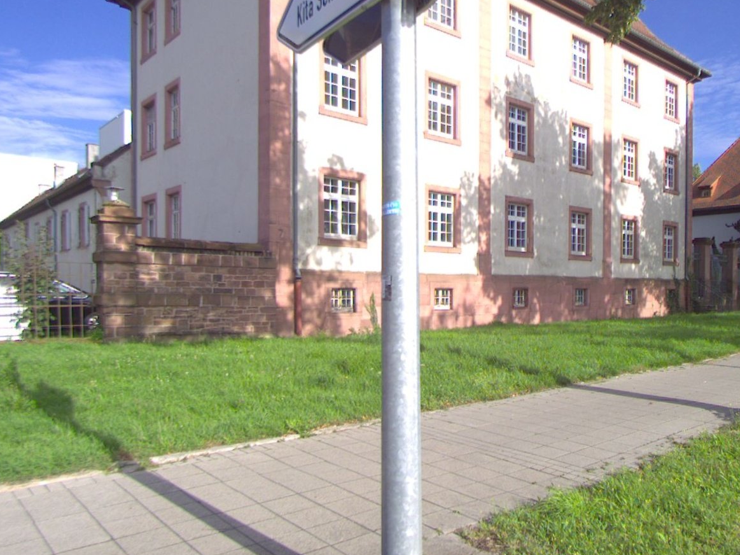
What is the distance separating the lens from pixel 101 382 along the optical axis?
26.3 ft

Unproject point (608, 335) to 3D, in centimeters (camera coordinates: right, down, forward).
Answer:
(531, 124, 1356)

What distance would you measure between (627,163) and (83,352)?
2309 cm

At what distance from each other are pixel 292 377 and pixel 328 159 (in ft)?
31.0

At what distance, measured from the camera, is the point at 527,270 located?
22.0 m

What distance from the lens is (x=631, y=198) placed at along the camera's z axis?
2629cm

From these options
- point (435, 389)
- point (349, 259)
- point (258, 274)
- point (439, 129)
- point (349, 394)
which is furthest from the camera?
point (349, 259)

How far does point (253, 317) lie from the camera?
15354 mm

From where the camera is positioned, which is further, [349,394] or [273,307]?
[273,307]

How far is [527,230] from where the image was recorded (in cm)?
2225

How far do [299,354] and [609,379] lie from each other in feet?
15.8

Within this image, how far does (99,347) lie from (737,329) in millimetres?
14870

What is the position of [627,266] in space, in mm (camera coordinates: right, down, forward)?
(10945, -474, 26000)

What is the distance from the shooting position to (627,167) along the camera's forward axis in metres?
26.4

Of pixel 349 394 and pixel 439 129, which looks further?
pixel 349 394

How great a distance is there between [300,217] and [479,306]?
277 inches

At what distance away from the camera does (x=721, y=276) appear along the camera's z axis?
37.3 metres

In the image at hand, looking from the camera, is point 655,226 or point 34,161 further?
point 34,161

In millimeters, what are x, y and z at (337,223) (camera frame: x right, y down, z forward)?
(-840, -1405, 17348)

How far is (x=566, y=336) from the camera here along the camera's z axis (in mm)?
13558

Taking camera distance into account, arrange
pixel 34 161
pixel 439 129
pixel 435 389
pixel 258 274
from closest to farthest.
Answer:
1. pixel 439 129
2. pixel 435 389
3. pixel 258 274
4. pixel 34 161

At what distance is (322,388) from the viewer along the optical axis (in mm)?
7760

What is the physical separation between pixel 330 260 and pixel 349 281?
0.77 m
